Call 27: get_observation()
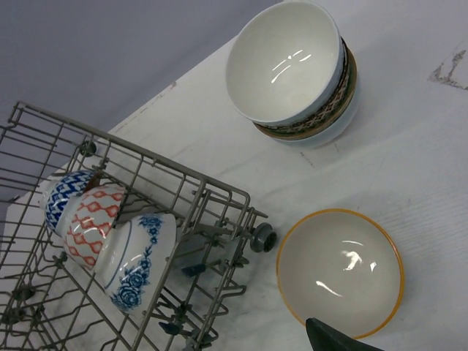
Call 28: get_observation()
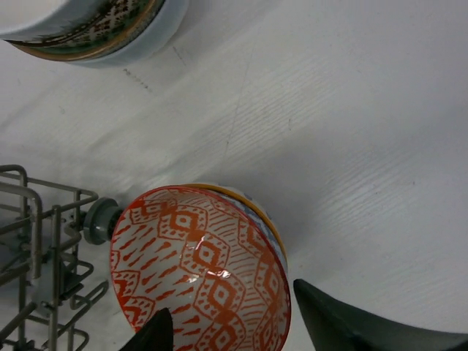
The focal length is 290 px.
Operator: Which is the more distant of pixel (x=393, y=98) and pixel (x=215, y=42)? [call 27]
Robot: pixel (x=215, y=42)
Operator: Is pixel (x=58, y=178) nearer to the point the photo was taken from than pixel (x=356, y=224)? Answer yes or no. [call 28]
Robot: no
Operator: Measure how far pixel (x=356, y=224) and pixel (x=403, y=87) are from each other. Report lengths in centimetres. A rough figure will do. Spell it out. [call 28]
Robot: nine centimetres
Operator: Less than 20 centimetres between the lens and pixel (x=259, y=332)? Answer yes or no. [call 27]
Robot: no
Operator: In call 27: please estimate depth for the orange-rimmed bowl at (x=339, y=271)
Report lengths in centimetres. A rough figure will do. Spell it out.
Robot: twenty-eight centimetres
